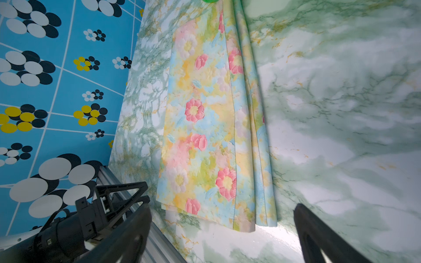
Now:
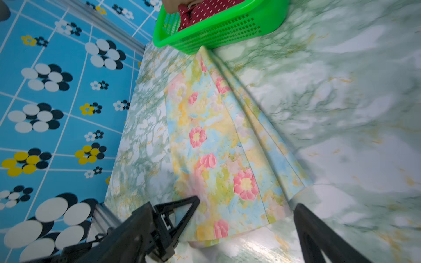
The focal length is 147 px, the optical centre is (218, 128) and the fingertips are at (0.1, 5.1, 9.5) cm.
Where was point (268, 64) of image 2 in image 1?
[329, 25]
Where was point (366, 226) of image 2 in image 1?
out of view
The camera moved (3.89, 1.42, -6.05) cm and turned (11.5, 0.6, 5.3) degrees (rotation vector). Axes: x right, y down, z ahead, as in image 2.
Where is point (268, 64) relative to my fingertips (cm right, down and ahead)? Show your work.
Same point in image 1: (329, 25)
Lens distortion: small
With the camera's turn undone = (329, 25) rotated by (-11.5, -0.6, -5.3) degrees = (307, 56)
Shift in x = 307 - 268 = 39 px
Pixels from centre = 307 - 218 = 89 px
Depth = (focal length · move right - pixels from centre · move ahead) / shift = (147 · 3.89 - 89 · (-6.05)) / 39 = (571.83 - (-538.45)) / 39 = 1110.28 / 39 = 28.5 cm
Right of the camera ≈ 9.5 cm
Down from the camera ≈ -11.5 cm
From the fingertips = (right, down, depth) - fingertips = (9.5, -11.5, 28.5) - (0.1, 5.1, 9.5) = (9.4, -16.6, 19.0) cm
If I closed now, would that point be between the fingertips? no
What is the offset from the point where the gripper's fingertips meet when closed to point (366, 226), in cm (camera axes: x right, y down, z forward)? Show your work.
Same point in image 1: out of view, so can't triangulate
Depth by eye ≈ 15.7 cm
Right of the camera ≈ 15.7 cm
Down from the camera ≈ 9.8 cm
From the fingertips = (right, down, depth) - fingertips = (15.7, 9.8, 15.7) - (0.1, 5.1, 9.5) = (15.6, 4.7, 6.2) cm
If I closed now, would that point be between the fingertips? no
